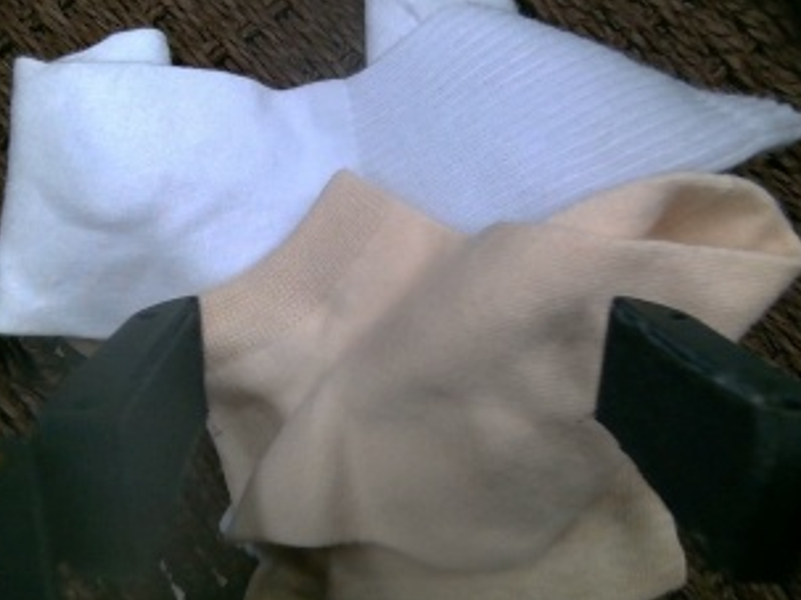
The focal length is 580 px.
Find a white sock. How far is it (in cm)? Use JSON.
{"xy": [175, 159], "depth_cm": 15.4}
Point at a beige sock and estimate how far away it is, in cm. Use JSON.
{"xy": [403, 342], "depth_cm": 12.5}
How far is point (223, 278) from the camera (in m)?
0.16
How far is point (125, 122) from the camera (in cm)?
15.6
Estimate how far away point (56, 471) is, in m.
0.06
